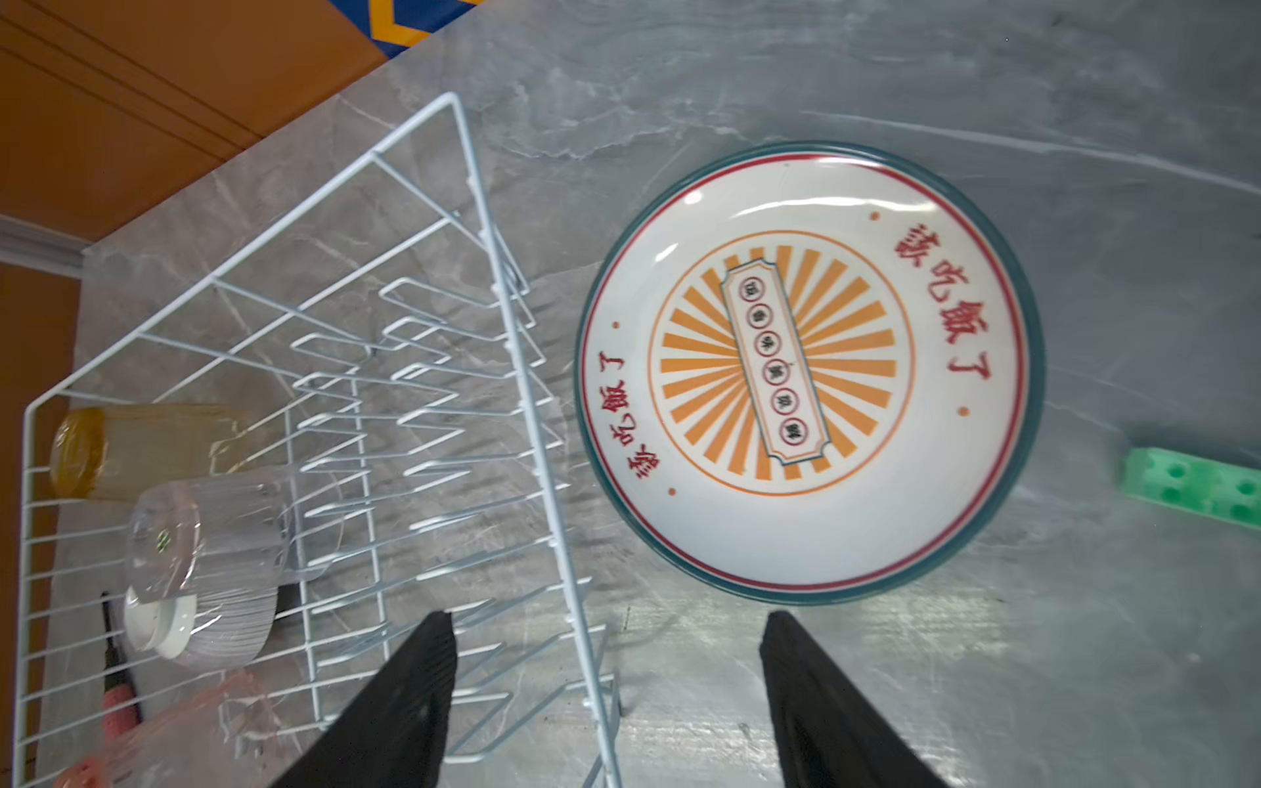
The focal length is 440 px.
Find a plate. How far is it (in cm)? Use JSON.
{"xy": [808, 370], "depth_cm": 21.7}
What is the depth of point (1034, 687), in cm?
19.3
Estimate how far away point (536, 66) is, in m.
0.35
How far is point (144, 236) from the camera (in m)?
0.56
